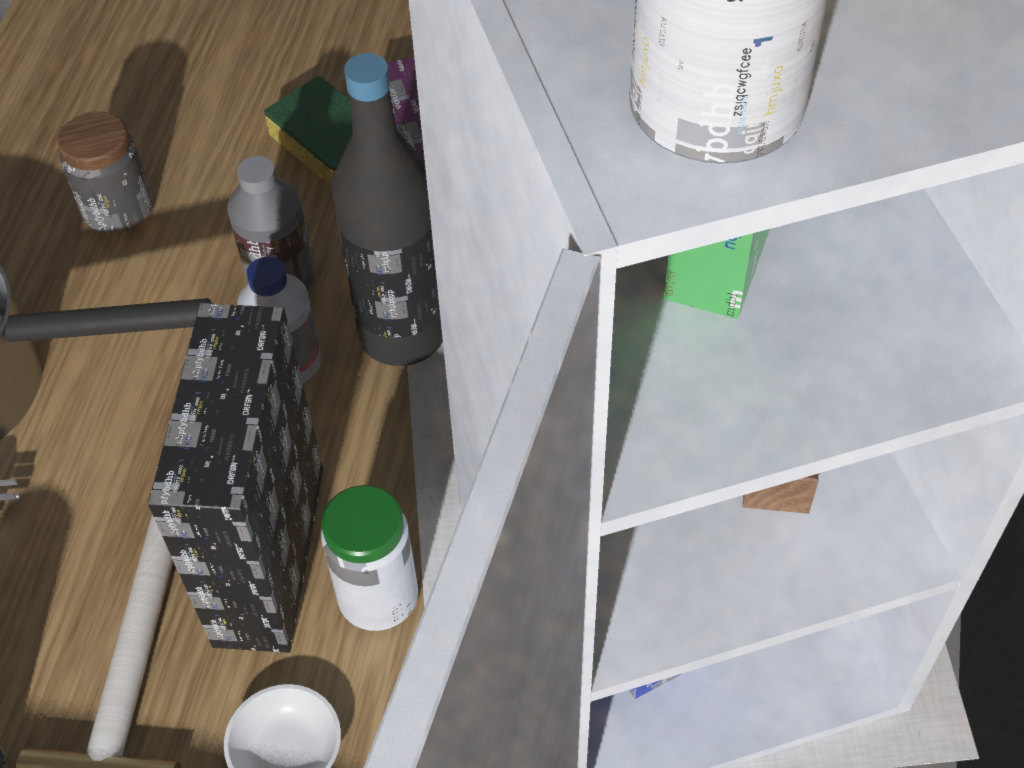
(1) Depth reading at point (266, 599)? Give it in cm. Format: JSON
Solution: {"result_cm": 101.1}
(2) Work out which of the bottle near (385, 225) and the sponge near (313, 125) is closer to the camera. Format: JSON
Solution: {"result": "bottle"}
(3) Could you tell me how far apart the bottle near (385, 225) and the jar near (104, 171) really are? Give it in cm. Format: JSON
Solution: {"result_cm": 31.9}
